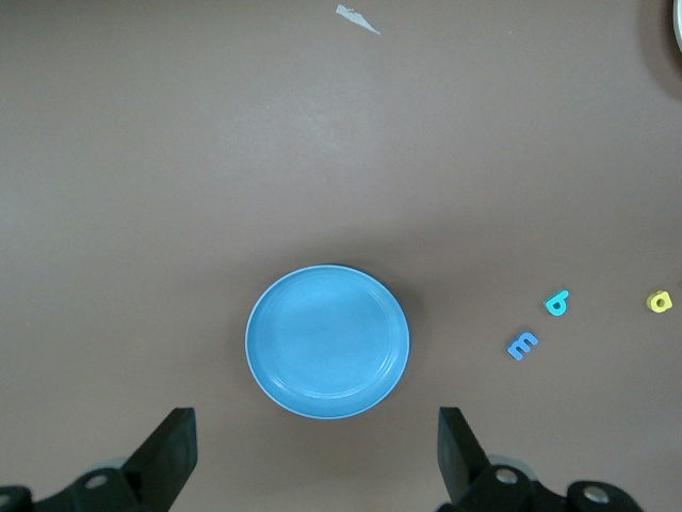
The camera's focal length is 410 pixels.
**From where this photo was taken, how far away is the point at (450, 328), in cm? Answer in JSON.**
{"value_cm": 52.3}

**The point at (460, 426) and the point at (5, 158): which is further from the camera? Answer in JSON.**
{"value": "point at (5, 158)"}

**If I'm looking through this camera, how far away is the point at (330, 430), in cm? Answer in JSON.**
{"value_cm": 54.7}

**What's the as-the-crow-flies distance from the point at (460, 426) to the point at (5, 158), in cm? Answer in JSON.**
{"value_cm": 57.0}

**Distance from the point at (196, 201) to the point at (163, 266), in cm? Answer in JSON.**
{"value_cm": 9.0}

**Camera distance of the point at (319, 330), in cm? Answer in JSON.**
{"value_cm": 51.4}

